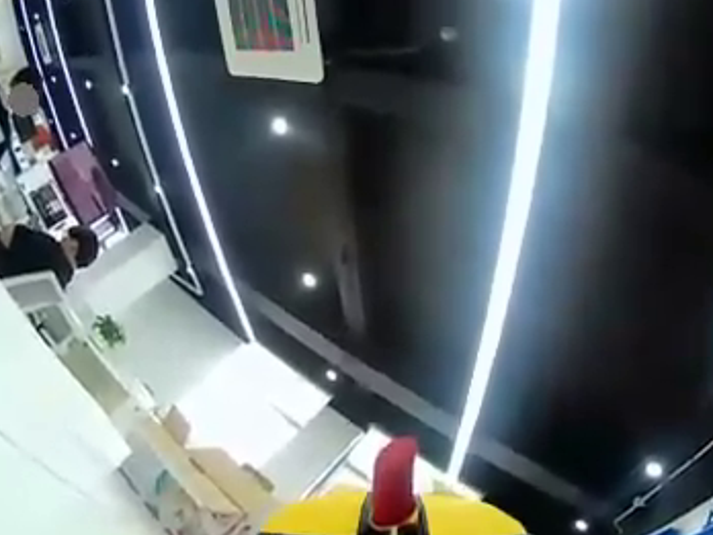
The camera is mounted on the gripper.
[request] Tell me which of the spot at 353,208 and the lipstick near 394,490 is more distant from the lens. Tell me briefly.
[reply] The spot at 353,208, I'd say.
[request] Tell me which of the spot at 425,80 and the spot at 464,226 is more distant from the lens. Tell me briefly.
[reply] The spot at 464,226, I'd say.
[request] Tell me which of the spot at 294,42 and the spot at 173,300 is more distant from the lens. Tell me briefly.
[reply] The spot at 173,300, I'd say.
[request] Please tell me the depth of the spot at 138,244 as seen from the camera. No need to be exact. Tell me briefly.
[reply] About 6.1 m.
